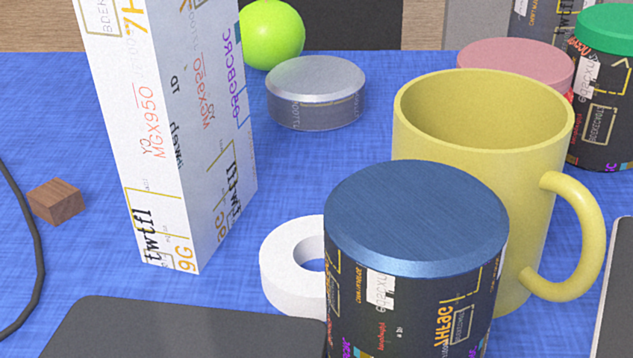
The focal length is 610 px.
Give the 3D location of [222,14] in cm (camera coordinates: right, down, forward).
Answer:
(-5.3, -9.4, 34.6)

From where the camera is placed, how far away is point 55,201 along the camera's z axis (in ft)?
1.335

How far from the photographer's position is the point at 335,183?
445 mm

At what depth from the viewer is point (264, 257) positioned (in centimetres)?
35.5

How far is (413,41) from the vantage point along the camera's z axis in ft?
9.037

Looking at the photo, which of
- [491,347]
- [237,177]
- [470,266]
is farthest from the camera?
[237,177]

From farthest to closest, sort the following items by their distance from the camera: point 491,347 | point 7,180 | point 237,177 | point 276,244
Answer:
point 7,180 → point 237,177 → point 276,244 → point 491,347

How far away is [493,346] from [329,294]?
0.115 m

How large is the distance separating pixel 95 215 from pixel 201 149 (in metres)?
0.124

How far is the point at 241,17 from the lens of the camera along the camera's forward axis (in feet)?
1.873

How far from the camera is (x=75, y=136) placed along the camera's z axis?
1.681 feet

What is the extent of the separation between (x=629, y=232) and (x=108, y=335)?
314mm

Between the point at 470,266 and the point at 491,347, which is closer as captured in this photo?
the point at 470,266

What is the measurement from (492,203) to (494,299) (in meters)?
0.040

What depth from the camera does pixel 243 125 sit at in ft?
1.309

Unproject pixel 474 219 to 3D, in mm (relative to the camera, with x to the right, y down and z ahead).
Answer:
(61, 16, 235)

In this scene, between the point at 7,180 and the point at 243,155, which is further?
the point at 7,180

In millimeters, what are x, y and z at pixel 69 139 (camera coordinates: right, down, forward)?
(-207, -33, 509)

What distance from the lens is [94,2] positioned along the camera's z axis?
282mm

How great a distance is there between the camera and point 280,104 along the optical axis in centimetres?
49.7

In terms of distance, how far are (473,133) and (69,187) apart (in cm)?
27.1

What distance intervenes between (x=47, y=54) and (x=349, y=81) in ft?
1.167

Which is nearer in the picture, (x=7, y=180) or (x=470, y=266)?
(x=470, y=266)
